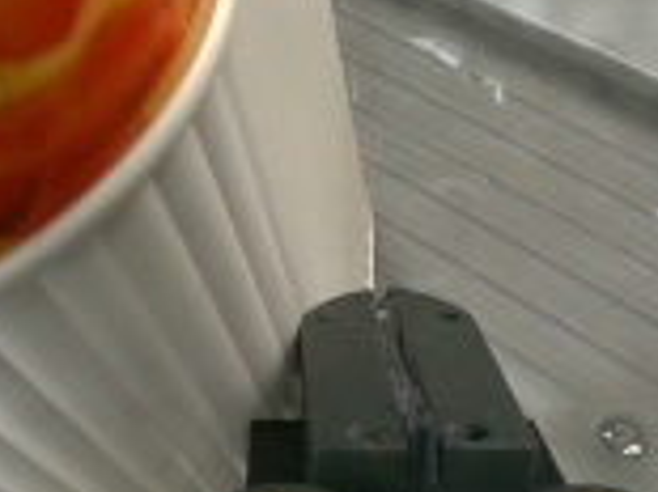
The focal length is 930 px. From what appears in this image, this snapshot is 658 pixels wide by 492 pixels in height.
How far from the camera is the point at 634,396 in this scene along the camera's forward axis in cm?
16.6

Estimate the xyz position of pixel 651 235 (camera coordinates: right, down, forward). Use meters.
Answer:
(0.063, -0.002, 0.182)

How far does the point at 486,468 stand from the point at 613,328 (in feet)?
0.334

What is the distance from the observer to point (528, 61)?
8.14 inches

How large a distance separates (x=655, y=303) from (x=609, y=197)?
25 mm

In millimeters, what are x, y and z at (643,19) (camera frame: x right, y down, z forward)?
(63, -46, 192)

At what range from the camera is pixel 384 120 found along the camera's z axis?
20.4 centimetres

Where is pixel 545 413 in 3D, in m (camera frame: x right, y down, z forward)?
(0.039, 0.030, 0.166)

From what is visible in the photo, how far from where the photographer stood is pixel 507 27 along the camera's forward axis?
0.212 m

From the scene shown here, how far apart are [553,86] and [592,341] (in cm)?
6.0

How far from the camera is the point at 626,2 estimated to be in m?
0.192

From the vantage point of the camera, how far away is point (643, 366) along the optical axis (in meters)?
0.169

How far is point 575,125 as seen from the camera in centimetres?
19.7

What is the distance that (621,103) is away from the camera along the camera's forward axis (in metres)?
0.198

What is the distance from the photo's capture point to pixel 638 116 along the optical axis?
19.6 cm
